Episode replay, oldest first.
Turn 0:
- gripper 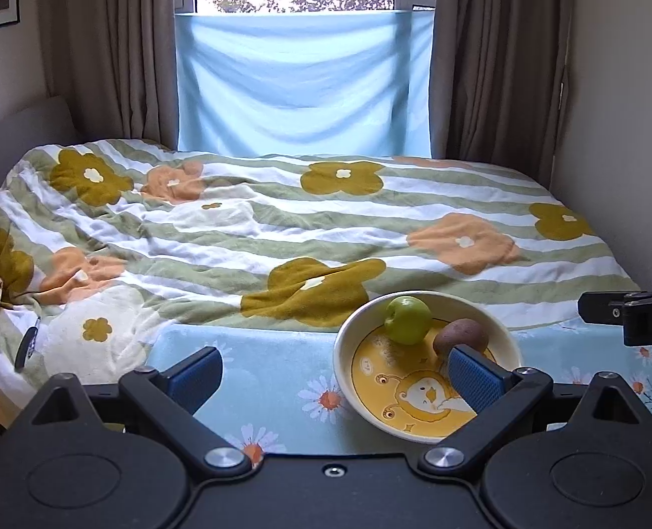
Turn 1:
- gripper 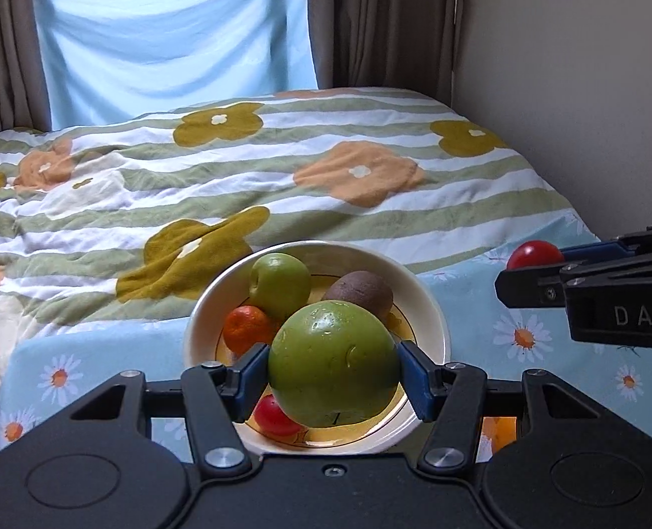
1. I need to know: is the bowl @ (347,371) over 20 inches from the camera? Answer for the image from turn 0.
no
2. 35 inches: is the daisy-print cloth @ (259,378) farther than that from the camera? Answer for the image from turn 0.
no
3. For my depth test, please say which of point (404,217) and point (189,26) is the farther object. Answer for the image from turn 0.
point (189,26)
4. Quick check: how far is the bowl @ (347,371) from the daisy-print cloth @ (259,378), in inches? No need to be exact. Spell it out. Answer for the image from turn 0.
four inches
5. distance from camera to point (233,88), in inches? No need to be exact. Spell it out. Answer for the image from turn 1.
fifty-three inches
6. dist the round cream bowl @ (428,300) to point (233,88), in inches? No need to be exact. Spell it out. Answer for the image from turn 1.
fifty-four inches
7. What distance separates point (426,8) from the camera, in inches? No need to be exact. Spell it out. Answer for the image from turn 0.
forty-nine inches
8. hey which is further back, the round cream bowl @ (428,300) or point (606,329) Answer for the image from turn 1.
the round cream bowl @ (428,300)
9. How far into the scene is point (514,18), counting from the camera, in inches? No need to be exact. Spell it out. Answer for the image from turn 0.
forty-one inches
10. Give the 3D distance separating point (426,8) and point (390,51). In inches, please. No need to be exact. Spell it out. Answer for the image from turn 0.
ten inches
